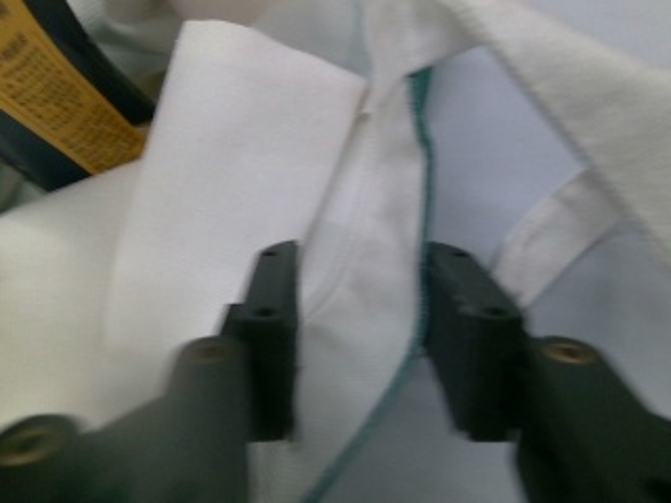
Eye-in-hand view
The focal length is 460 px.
1. Less than 20 cm from the camera: is that where the point at column 162, row 342 is?
Yes.
2. Quick one: the point at column 604, row 216 nearer the lens than the point at column 204, row 296?
No.
3. How far is the point at column 644, row 307 from where the picture was taken?
16.1 cm.
4. between the point at column 286, row 411 and the point at column 598, row 187 which is further from camera
The point at column 598, row 187.
